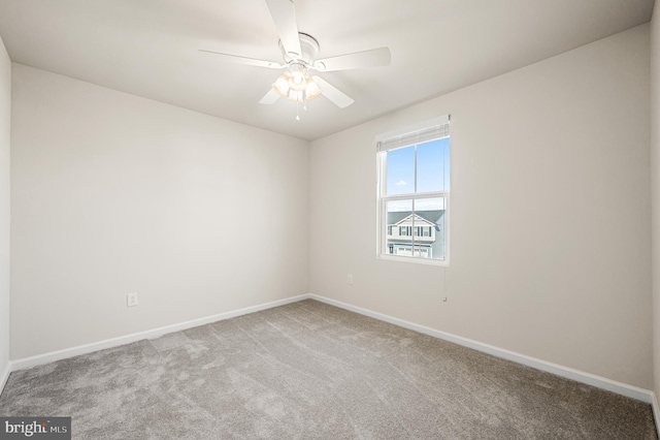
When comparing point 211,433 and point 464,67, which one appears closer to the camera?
point 211,433

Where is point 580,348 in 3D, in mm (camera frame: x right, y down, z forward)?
(1816, 932, 2045)

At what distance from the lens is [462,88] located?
267cm

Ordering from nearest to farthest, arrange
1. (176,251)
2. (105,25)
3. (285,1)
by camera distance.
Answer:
1. (285,1)
2. (105,25)
3. (176,251)

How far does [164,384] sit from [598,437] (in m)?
2.68

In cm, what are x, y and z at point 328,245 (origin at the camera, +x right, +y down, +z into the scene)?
(-2, 36, 406)

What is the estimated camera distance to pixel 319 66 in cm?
188

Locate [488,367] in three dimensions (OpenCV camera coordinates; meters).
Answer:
(1.27, 1.18, 2.25)

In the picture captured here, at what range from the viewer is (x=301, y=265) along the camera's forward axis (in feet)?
14.0

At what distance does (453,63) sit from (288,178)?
2.54 metres

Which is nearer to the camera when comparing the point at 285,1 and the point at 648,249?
the point at 285,1

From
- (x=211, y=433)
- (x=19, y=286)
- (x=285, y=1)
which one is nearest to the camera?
(x=285, y=1)

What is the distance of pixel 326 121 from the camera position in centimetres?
351

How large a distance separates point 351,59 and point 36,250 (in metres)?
2.90

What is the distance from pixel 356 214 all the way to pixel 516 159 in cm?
185

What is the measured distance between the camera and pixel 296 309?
3.79 meters

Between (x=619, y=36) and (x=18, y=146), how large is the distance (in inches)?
178

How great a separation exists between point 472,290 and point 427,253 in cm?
59

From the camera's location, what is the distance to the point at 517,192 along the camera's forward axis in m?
2.35

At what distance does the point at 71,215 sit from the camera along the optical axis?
8.14 ft

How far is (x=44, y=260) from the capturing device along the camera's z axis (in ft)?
7.75

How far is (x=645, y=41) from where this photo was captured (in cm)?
182

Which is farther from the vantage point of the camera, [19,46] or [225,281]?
[225,281]
